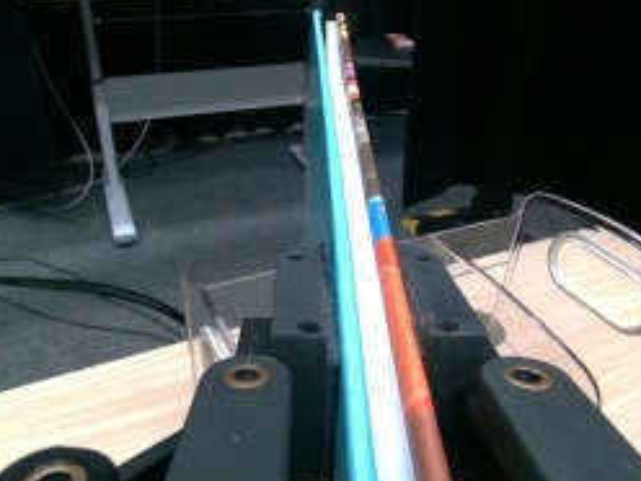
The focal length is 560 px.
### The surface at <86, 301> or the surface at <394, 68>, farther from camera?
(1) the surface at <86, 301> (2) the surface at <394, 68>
(2) the surface at <394, 68>

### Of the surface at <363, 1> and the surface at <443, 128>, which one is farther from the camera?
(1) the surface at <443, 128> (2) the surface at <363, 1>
(2) the surface at <363, 1>

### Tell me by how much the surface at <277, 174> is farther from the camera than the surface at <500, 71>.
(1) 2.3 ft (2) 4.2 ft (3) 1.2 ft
(1) 2.3 ft

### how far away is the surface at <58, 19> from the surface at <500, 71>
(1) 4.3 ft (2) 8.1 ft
(1) 4.3 ft

